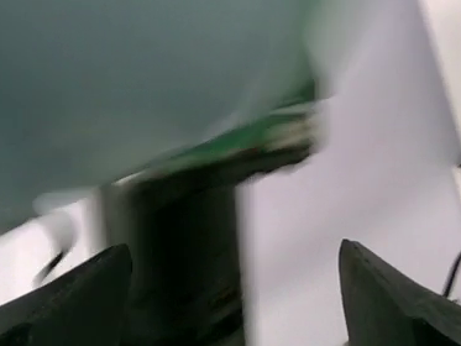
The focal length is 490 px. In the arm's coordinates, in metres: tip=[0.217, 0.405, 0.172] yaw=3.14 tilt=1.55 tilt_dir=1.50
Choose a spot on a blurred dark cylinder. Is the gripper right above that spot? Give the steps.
Blurred dark cylinder: at (182, 312)
Where the gripper would land: right of the image
Gap right in the image ≈ 0.021 m (measured in the arm's xy plane; from this camera angle, the point appears left of the landing spot)
Gap up in the image ≈ 0.003 m
Image right, in the arm's axes = (cos(yaw), sin(yaw)) = (cos(3.14), sin(3.14)) = (-1.000, 0.002)
Image up, in the arm's axes = (-sin(yaw), cos(yaw)) = (-0.002, -1.000)
Move = gap right × image right + gap up × image up = 0.021 × (-1.000, 0.002) + 0.003 × (-0.002, -1.000) = (-0.021, -0.003) m
Target = tip + move = (0.217, 0.405) + (-0.021, -0.003) = (0.196, 0.402) m
Distance to move = √((-0.021)² + (-0.003)²) = 0.021 m
Lined up (within 0.02 m)? 0.021 ≥ 0.02, so no
